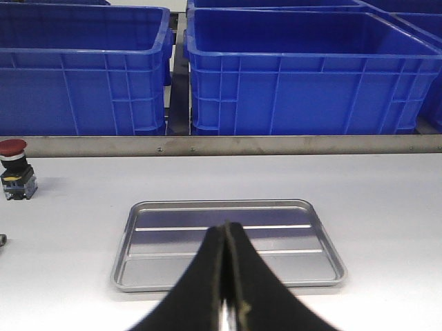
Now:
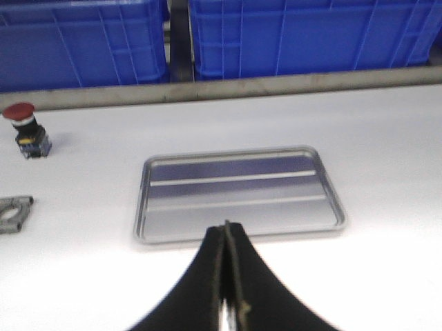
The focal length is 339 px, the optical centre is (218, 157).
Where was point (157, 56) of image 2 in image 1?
[156, 108]
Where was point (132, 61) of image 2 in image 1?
[131, 112]
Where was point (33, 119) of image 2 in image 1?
[23, 156]
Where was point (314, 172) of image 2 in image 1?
[309, 226]
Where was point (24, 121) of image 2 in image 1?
[13, 157]
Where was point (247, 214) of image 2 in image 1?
hidden
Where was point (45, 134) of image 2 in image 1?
[33, 176]
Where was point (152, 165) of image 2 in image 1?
[140, 211]
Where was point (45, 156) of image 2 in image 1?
[29, 198]
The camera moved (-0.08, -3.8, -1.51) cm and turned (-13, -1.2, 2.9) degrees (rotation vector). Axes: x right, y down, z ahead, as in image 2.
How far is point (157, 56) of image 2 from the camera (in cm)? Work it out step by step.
Match in image 1: (156, 108)
Lens distortion: small
Corrected for the turn = (156, 108) rotated by (13, 1.2, -2.9) degrees = (155, 29)
Parallax in y = 29 − 56 = -27 px
Pixels from centre = 29 − 157 = -128 px
Depth = (focal length × move down − pixels from centre × move ahead) / parallax = (339 × (-3.8) − (-128) × (-1.51)) / (-27) = (-1288.2 − 193.28) / (-27) = -1481.48 / (-27) = 54.9 cm
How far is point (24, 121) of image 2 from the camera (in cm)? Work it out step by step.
Match in image 1: (13, 157)
Lens distortion: small
Corrected for the turn = (13, 157) rotated by (13, 1.2, -2.9) degrees = (16, 90)
Parallax in y = 90 − 121 = -31 px
Pixels from centre = 90 − 157 = -67 px
Depth = (focal length × move down − pixels from centre × move ahead) / parallax = (339 × (-3.8) − (-67) × (-1.51)) / (-31) = (-1288.2 − 101.17) / (-31) = -1389.37 / (-31) = 44.8 cm
